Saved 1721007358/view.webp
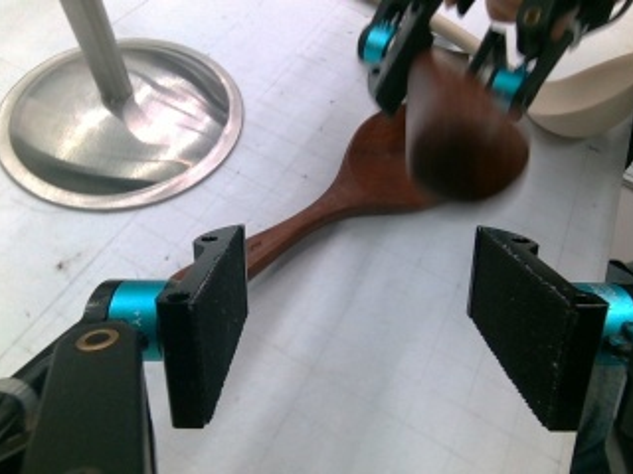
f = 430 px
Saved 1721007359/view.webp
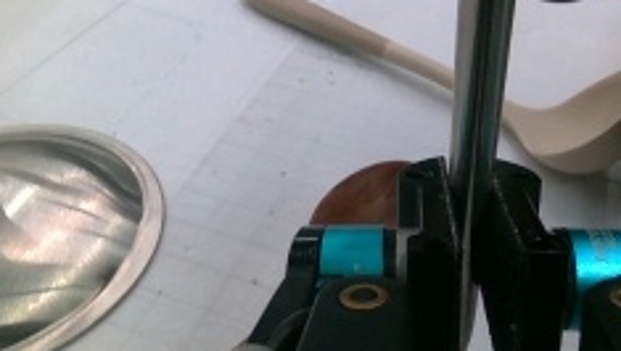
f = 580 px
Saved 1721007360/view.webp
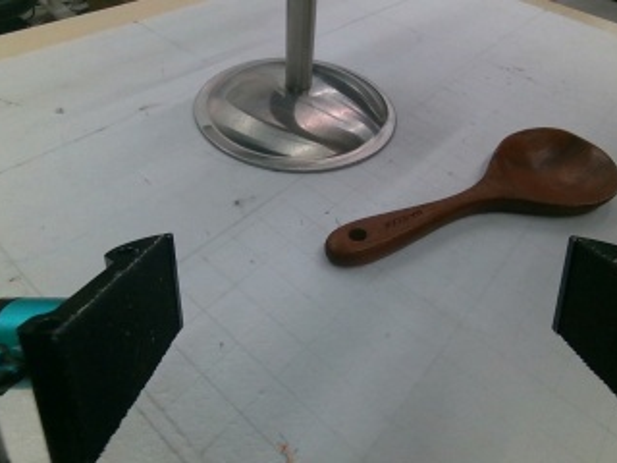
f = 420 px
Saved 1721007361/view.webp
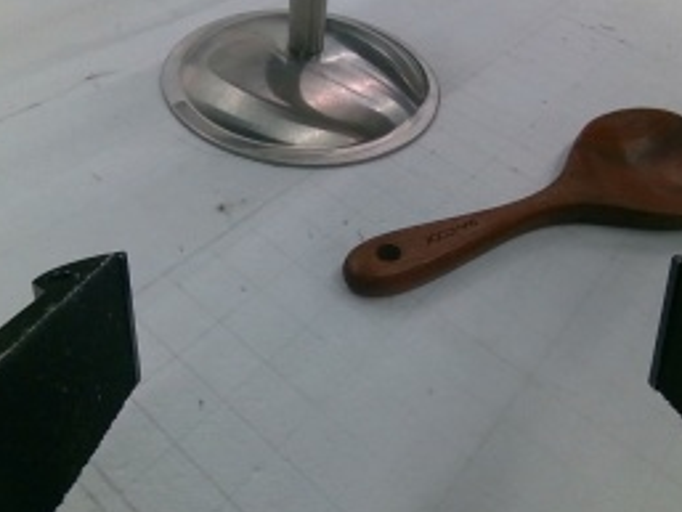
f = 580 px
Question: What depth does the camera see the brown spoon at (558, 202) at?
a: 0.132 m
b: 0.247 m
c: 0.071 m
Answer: b

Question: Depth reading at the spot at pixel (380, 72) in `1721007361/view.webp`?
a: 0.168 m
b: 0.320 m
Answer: b

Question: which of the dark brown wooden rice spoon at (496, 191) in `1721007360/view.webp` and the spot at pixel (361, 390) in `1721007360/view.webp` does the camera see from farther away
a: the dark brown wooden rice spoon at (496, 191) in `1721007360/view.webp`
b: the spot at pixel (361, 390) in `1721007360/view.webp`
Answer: a

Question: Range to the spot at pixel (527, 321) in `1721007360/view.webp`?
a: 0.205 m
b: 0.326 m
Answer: a

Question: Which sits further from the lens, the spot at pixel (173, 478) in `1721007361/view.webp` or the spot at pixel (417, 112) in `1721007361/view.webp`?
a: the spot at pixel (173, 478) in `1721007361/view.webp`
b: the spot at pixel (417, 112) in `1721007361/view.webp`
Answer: b

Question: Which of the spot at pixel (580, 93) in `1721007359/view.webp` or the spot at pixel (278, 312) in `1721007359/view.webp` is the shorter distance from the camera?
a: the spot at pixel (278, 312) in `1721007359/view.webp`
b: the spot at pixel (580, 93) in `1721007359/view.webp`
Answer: a

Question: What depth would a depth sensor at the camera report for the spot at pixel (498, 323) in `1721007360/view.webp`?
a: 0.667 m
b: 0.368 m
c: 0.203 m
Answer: c

